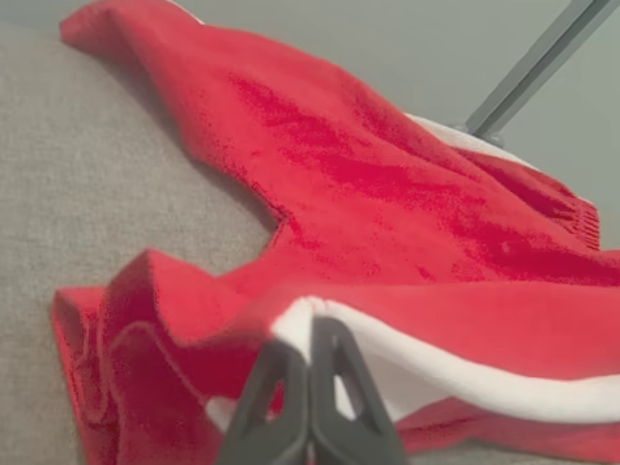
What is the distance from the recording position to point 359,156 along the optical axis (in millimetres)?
288

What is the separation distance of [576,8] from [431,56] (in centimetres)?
16.1

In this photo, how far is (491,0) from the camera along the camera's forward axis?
616 millimetres

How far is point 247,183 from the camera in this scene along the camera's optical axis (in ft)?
0.893

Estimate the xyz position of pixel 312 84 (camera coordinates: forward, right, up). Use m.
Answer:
(0.302, 0.001, 0.069)

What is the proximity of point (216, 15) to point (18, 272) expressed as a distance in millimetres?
383

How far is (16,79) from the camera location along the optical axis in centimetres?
26.3

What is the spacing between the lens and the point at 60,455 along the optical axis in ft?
0.542

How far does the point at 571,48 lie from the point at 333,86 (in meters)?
0.497

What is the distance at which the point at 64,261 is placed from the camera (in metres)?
0.211

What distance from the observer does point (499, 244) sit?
0.985ft

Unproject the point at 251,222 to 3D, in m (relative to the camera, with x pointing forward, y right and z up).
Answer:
(0.269, -0.025, 0.004)

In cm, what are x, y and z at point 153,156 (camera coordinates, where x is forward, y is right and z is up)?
(27.4, -6.7, 3.2)

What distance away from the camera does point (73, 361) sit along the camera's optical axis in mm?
181

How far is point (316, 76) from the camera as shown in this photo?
30.3 cm

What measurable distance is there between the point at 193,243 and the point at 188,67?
8.4cm

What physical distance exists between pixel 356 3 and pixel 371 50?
57mm

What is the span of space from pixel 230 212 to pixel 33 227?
0.261 ft
